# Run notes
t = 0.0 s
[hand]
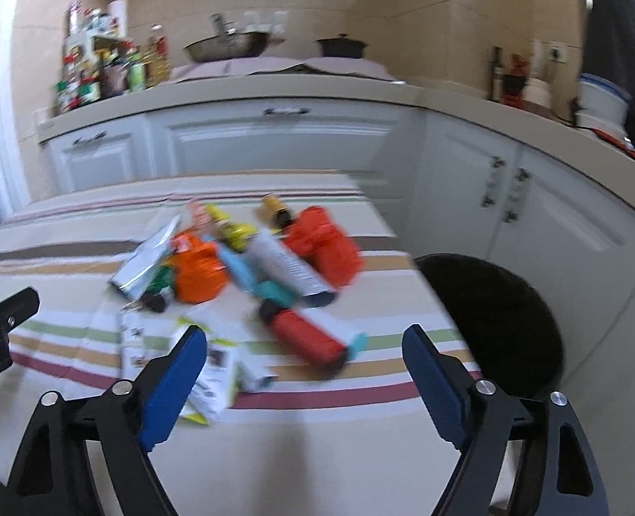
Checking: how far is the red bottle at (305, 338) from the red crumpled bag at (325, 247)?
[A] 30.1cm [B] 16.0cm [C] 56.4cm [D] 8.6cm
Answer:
D
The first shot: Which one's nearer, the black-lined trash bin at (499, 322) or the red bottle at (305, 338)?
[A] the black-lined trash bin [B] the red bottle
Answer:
B
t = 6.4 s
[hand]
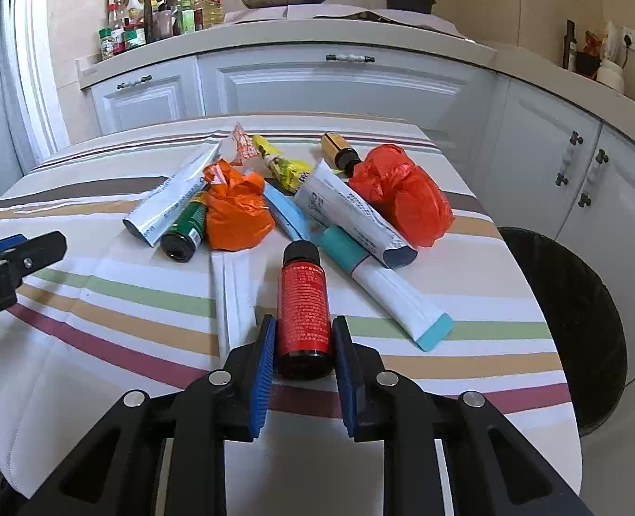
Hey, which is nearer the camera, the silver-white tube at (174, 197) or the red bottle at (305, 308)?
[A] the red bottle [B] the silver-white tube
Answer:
A
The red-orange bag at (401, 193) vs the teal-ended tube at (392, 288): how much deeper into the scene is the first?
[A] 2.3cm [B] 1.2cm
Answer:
A
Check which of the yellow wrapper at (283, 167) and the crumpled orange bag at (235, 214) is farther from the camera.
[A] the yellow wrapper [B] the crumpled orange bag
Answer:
A
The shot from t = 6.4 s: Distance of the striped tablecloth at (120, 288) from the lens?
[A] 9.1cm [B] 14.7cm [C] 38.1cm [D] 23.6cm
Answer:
B
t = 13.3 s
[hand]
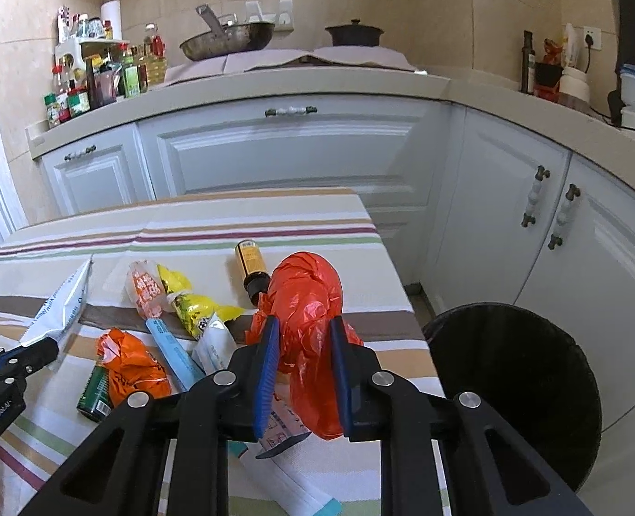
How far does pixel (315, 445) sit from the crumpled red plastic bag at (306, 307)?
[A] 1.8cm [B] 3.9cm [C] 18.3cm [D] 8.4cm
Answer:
D
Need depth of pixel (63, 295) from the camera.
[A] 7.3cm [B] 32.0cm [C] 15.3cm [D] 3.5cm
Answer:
C
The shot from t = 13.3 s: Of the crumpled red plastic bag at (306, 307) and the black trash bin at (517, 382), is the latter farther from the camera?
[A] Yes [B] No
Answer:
A
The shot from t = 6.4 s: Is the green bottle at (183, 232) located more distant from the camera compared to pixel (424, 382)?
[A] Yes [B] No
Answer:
A
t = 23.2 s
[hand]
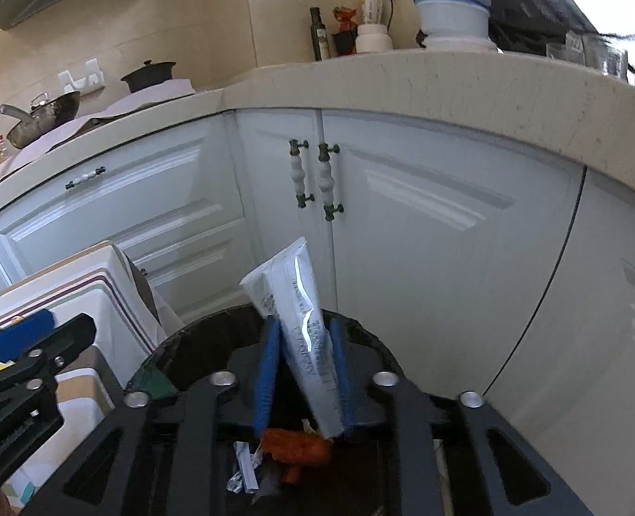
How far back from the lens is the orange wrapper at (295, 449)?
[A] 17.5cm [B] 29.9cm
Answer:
B
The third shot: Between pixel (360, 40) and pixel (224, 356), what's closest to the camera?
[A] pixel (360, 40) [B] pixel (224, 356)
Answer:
B
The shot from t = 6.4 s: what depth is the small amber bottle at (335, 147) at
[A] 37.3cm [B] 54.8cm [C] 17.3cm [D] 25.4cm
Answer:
D
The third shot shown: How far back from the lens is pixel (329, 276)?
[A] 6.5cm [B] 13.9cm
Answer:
B
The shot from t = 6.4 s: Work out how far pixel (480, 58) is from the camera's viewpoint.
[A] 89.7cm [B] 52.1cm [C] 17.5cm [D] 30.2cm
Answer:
B
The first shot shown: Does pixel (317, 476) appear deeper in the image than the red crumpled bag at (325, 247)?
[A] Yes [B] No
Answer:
B
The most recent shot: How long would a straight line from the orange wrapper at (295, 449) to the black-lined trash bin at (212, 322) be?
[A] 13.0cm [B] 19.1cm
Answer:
B
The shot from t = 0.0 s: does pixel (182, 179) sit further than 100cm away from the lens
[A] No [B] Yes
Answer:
A
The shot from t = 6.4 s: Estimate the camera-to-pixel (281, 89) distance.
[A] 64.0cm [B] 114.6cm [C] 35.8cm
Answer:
A
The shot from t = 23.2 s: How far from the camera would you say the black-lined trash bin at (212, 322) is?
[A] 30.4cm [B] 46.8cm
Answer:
A
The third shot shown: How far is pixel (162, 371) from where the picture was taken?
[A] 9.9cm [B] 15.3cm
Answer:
B
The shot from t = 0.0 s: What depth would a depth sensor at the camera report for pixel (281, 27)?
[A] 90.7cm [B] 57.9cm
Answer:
A
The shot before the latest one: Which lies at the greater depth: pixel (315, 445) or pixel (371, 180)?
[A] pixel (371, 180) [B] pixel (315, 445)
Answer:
A
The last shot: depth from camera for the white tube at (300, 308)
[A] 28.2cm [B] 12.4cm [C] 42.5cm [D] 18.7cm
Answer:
B
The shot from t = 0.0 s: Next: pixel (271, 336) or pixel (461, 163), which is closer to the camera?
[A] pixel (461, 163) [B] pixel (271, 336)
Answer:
B
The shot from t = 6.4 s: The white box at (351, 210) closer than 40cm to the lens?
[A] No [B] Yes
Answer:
B
